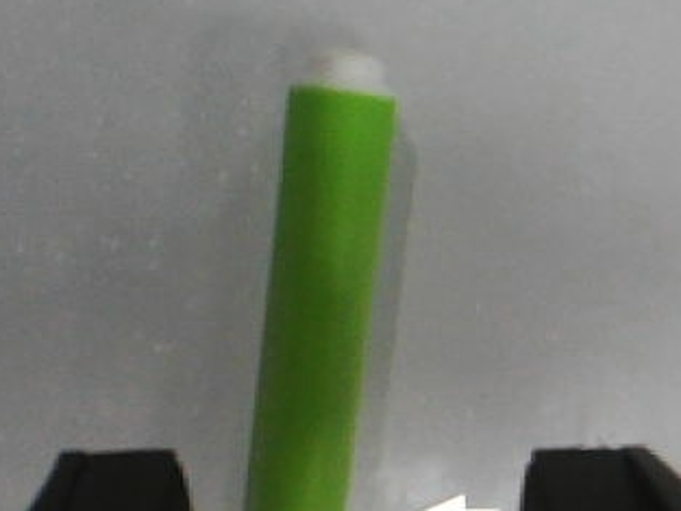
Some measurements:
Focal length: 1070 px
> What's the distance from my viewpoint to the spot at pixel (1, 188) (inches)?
Close to 6.7 in.
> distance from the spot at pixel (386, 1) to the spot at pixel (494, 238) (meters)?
approx 0.042 m
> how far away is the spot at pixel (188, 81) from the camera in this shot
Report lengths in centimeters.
The depth is 17.1 cm.
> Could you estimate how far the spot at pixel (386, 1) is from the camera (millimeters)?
Approximately 171 mm.
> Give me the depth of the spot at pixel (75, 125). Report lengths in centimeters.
17.0 cm.
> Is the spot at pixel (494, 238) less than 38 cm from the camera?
Yes
